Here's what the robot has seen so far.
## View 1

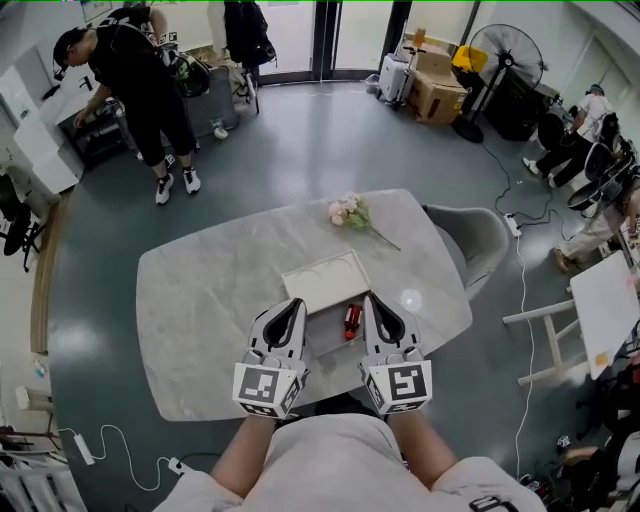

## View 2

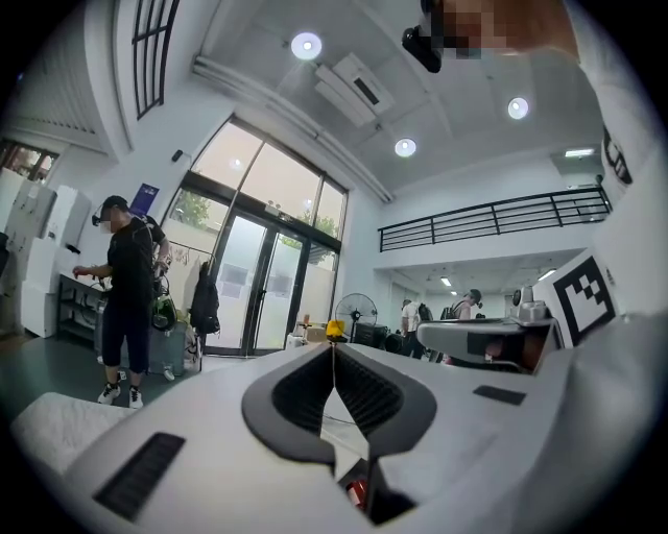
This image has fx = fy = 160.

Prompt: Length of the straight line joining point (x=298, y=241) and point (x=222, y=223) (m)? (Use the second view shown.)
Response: It's about 1.43 m.

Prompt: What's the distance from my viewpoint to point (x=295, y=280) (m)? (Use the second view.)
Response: I'd say 3.03 m.

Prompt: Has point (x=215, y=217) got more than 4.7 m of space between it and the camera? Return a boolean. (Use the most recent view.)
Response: False

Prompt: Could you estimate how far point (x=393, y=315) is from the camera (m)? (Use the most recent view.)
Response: The depth is 4.78 m.

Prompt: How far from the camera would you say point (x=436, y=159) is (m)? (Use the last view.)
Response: Point (x=436, y=159) sits about 3.41 m away.

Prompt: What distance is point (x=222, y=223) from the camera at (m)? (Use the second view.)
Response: The camera is 2.17 m from point (x=222, y=223).

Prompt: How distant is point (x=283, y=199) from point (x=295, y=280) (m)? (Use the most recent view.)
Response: roughly 1.65 m

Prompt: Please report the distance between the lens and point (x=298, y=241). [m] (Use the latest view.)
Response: Depth: 3.15 m.

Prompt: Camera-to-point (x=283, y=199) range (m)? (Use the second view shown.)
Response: 2.96 m or so.

